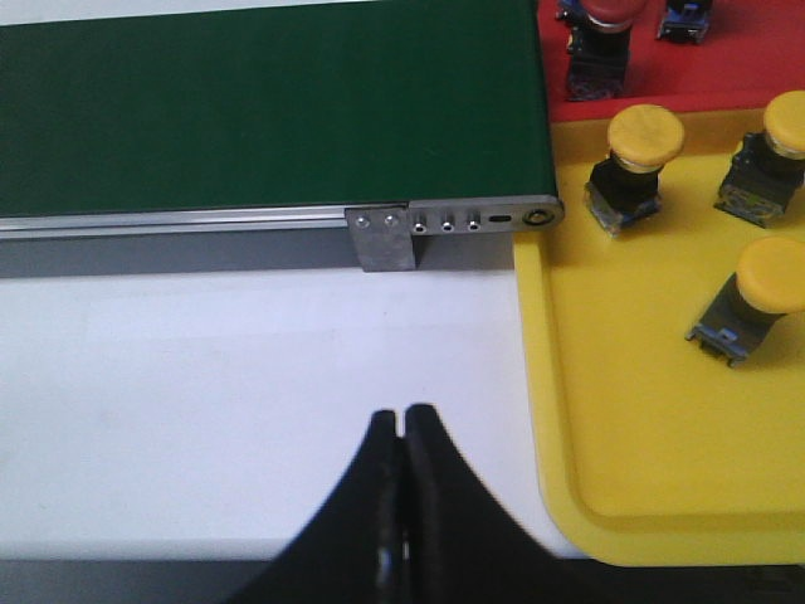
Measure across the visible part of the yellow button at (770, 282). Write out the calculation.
Physical size: about 3.5 cm
Edge pixels: (770, 237), (770, 312)
Size in pixels = 312 - 237 = 75 px
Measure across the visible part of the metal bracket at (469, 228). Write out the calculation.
Physical size: about 11.5 cm
Edge pixels: (352, 240), (560, 220)
Size in pixels = sqrt((560 - 352)^2 + (240 - 220)^2) = 209 px
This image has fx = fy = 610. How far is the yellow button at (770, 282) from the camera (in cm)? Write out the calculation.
Depth = focal length * physical size / size in pixels = 610 * 3.5 / 75 = 28.5 cm
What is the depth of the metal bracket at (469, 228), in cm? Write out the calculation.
Depth = focal length * physical size / size in pixels = 610 * 11.5 / 209 = 33.6 cm
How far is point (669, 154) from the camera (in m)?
0.31
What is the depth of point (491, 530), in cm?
7.4
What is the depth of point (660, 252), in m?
0.37
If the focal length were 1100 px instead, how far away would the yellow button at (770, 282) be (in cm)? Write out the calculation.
Depth = focal length * physical size / size in pixels = 1100 * 3.5 / 75 = 51.3 cm
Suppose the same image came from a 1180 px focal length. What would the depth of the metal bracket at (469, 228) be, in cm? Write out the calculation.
Depth = focal length * physical size / size in pixels = 1180 * 11.5 / 209 = 64.9 cm
